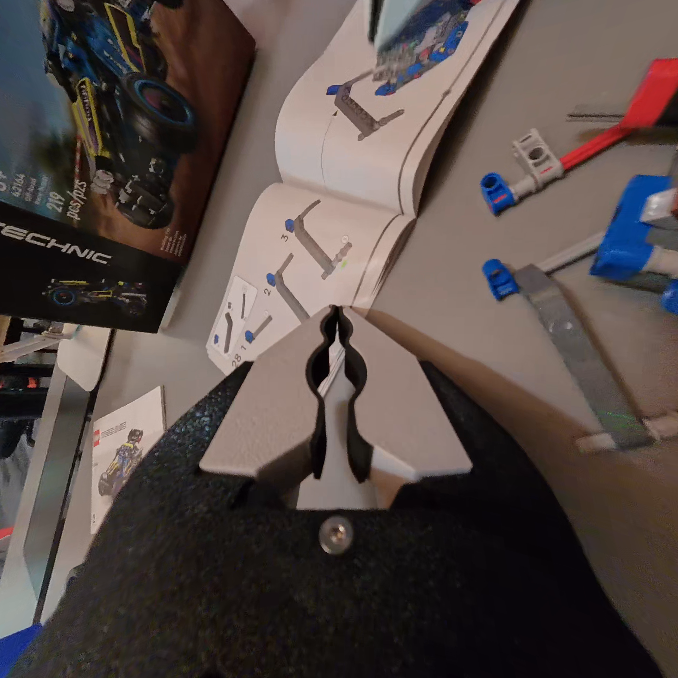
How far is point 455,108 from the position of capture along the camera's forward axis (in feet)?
0.41

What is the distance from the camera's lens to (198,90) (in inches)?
8.32

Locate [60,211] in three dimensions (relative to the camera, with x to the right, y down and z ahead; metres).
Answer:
(-0.176, -0.080, 0.180)

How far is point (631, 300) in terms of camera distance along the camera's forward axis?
9.3 centimetres

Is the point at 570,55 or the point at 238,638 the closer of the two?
the point at 238,638

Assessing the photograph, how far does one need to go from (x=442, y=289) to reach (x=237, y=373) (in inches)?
3.66

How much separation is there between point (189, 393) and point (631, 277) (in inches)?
9.98

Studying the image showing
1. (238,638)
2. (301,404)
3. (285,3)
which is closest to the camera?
(238,638)

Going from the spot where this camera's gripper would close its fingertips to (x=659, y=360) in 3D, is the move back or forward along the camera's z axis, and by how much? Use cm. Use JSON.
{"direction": "back", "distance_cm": 6.5}

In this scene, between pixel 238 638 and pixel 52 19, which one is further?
pixel 52 19

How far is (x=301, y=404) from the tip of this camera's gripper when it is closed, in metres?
0.08

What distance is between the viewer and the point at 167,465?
0.07 metres

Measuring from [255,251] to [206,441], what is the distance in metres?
0.15

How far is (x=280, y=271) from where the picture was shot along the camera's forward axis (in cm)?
17.5

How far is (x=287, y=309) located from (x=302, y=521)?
0.13 m

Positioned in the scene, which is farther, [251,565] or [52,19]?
[52,19]

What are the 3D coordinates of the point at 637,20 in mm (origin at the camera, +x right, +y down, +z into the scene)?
(107, -114, 102)

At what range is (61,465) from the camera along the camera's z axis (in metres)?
0.35

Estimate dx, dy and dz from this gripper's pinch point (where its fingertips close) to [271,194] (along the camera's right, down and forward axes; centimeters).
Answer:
(-4.4, -8.0, 3.4)

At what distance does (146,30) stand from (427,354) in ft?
0.87

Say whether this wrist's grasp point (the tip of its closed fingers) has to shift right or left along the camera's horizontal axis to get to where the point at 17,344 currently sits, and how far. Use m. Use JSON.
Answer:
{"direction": "left", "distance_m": 0.343}

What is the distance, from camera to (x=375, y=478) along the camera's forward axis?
0.07m

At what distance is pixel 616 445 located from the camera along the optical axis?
0.09m

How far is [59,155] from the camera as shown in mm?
170

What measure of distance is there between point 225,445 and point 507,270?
10.8cm

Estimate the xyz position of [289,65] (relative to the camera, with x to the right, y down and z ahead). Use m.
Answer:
(-0.037, -0.202, 0.210)

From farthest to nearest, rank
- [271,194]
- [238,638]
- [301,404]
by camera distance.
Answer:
[271,194]
[301,404]
[238,638]
